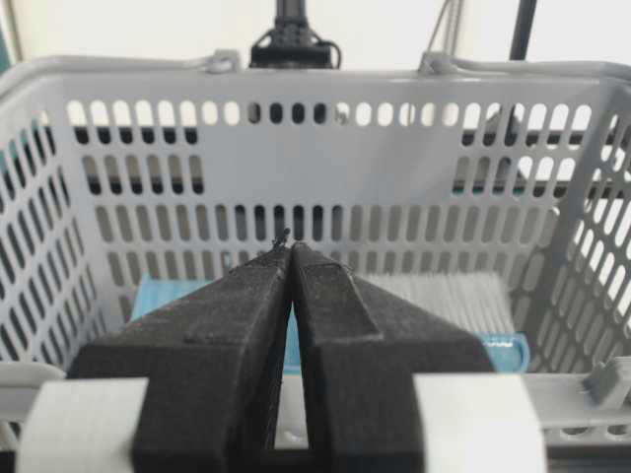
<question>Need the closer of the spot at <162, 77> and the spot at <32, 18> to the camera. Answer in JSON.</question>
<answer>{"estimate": "spot at <162, 77>"}</answer>
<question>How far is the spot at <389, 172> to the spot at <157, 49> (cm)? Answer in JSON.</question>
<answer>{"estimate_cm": 69}</answer>
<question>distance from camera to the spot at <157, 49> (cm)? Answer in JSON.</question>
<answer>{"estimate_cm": 102}</answer>
